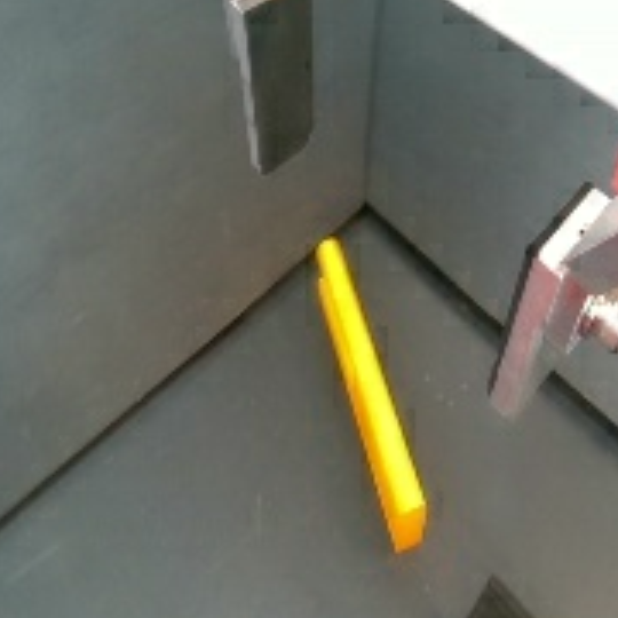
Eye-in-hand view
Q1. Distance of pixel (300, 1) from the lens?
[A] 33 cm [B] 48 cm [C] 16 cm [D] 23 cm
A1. C

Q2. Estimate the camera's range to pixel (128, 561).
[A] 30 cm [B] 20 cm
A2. A

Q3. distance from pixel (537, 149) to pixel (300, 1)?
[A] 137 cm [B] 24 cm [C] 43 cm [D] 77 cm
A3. B

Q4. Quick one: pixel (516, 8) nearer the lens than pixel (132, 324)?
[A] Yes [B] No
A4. A

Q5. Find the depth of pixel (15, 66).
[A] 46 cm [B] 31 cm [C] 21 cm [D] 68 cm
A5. B

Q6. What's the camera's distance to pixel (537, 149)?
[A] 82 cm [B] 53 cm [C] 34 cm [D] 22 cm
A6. C

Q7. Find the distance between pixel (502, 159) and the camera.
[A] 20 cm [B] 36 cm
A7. B

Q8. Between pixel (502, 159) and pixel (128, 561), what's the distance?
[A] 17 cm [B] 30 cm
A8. B

